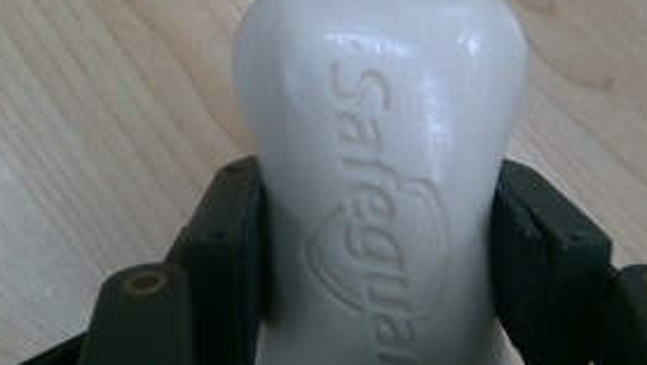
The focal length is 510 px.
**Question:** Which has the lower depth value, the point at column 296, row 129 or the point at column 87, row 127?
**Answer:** the point at column 296, row 129

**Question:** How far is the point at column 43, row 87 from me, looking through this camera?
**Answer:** 17.4 cm

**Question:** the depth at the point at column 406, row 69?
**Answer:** 6.6 cm

